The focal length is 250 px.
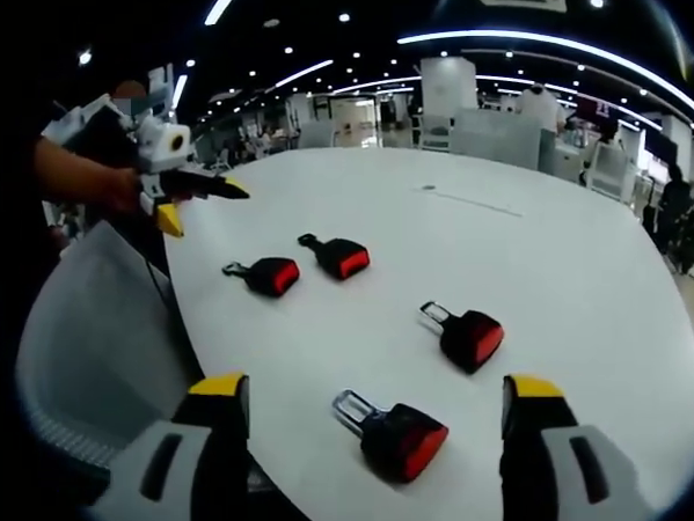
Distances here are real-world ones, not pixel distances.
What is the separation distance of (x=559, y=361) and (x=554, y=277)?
0.503 feet

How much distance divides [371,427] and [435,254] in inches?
10.35

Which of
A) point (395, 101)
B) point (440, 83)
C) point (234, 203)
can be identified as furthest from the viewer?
point (395, 101)

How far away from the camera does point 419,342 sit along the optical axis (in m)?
0.22

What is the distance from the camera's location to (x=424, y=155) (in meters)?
1.00

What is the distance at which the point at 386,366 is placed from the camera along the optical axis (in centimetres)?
20.5

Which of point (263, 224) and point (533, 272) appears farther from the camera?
point (263, 224)

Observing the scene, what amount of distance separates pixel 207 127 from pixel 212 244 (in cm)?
676.5

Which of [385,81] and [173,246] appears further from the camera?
[385,81]

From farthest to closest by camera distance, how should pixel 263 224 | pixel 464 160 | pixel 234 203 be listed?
pixel 464 160, pixel 234 203, pixel 263 224

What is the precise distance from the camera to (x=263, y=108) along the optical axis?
5.53 meters

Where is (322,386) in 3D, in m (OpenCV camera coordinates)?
(-0.023, 0.111, 0.196)

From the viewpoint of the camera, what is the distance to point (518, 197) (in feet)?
1.70

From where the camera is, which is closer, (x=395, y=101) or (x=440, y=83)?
(x=440, y=83)

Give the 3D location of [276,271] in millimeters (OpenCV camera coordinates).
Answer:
(-90, 13, 300)

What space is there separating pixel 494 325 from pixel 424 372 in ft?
0.25

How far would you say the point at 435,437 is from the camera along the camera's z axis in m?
0.12

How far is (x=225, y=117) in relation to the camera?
5216 millimetres

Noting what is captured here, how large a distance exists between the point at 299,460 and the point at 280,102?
734.9cm

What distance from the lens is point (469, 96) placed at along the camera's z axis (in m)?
3.65

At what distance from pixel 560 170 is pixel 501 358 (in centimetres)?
234.3

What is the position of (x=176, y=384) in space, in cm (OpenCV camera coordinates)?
(-19.0, 13.2, 19.3)

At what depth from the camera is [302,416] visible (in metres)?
0.17
